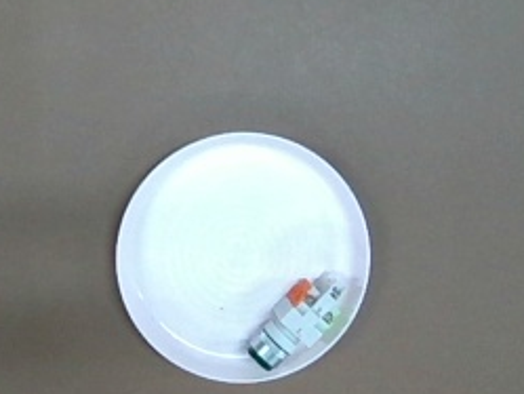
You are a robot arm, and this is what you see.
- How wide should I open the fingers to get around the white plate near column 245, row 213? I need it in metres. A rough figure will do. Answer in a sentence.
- The white plate near column 245, row 213 has a width of 0.18 m.
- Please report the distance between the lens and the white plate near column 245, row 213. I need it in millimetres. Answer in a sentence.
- The camera sees the white plate near column 245, row 213 at a depth of 604 mm.
